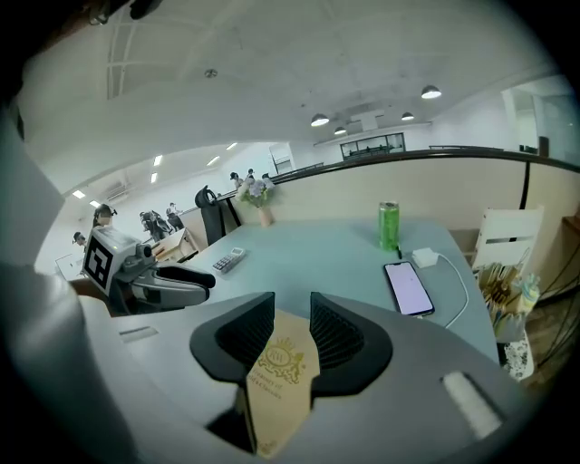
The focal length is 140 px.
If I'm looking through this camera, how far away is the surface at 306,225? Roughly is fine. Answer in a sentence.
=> The camera sees the surface at 306,225 at a depth of 70 cm.
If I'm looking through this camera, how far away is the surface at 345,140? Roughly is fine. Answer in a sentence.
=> The camera sees the surface at 345,140 at a depth of 561 cm.
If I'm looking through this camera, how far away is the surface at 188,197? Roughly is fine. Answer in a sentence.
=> The camera sees the surface at 188,197 at a depth of 495 cm.
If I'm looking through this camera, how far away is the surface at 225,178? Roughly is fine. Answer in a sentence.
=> The camera sees the surface at 225,178 at a depth of 600 cm.
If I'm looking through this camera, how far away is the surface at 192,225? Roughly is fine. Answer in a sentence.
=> The camera sees the surface at 192,225 at a depth of 180 cm.
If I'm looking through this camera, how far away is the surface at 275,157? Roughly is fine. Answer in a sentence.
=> The camera sees the surface at 275,157 at a depth of 521 cm.
